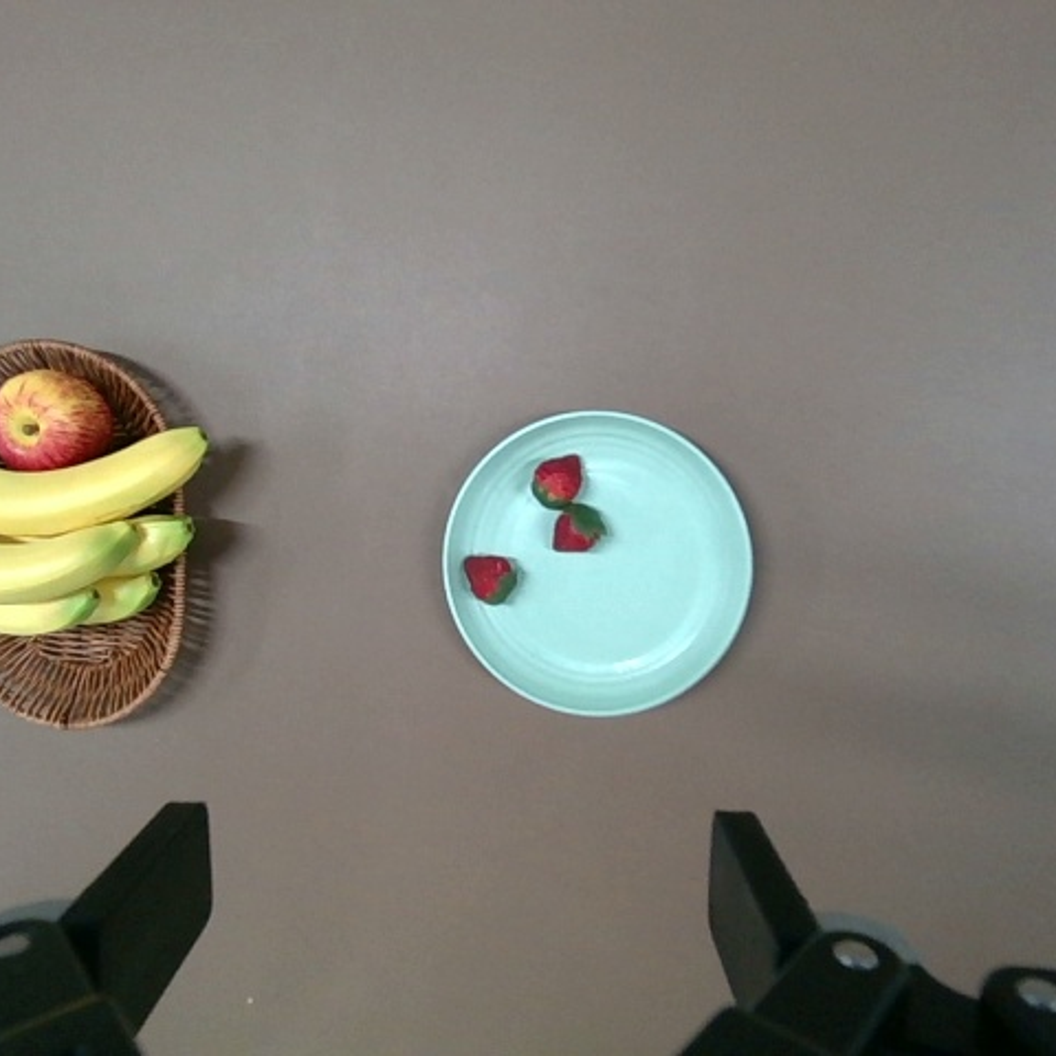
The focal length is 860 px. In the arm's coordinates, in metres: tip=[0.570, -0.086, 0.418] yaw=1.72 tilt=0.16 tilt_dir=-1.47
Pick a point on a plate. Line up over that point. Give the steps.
Plate: pixel (652, 628)
Where the gripper would land: (600, 579)
Offset right in the image ≈ 0.035 m
Offset up in the image ≈ -0.032 m
Image right, in the arm's axes = (cos(yaw), sin(yaw)) = (cos(1.72), sin(1.72)) = (-0.149, 0.989)
Image up, in the arm's axes = (-sin(yaw), cos(yaw)) = (-0.989, -0.149)
Move = offset right × image right + offset up × image up = 0.035 × (-0.149, 0.989) + (-0.032) × (-0.989, -0.149) = (0.026, 0.039) m
New position = tip + move = (0.570, -0.086) + (0.026, 0.039) = (0.596, -0.047) m
Length of the move = √(0.026² + 0.039²) = 0.047 m
Lined up to begin with (within 0.02 m)? 0.047 ≥ 0.02, so no
